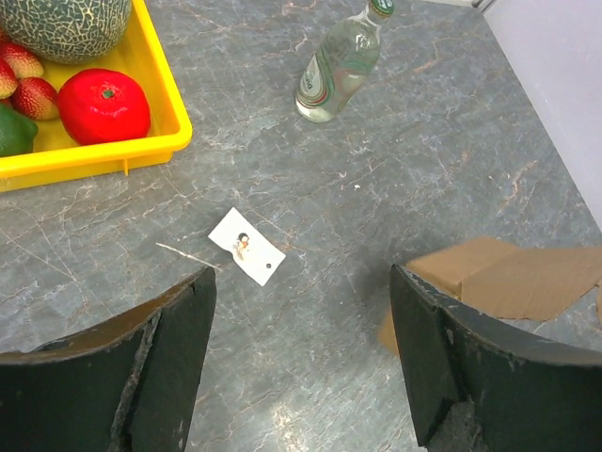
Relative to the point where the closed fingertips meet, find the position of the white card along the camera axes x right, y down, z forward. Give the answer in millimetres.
(-72, -10, 238)
